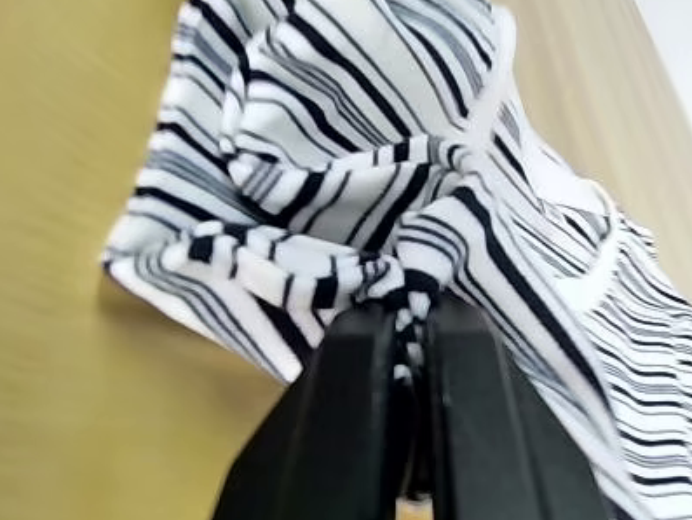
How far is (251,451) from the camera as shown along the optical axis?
0.065 meters

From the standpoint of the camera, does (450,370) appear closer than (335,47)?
Yes

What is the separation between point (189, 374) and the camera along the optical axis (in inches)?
5.07

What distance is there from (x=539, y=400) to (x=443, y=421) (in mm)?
13

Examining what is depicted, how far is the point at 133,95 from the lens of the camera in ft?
0.491

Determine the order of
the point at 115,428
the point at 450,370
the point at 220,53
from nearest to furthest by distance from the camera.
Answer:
the point at 450,370, the point at 115,428, the point at 220,53

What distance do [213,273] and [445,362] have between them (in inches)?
2.57

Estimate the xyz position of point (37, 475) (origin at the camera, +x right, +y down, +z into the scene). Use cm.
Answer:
(-6.0, 4.2, 10.3)

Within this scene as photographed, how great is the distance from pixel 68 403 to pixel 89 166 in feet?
0.190

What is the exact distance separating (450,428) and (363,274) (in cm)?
4.3

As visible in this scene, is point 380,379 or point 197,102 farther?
point 197,102

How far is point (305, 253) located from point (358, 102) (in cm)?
7.0

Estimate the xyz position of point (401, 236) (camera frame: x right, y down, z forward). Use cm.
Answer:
(1.2, -0.5, 11.3)

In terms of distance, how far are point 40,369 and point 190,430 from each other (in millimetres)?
35

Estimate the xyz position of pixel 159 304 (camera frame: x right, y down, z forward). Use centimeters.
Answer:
(-4.3, 1.0, 12.4)

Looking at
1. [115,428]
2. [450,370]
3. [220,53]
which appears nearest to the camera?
[450,370]

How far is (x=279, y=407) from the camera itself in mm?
69

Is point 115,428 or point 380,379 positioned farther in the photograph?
point 115,428

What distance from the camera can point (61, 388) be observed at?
11.1 cm

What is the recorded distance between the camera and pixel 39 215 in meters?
0.121

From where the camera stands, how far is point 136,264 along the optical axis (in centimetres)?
12.5

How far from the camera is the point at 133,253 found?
127 mm

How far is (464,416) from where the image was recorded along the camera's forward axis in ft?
0.211
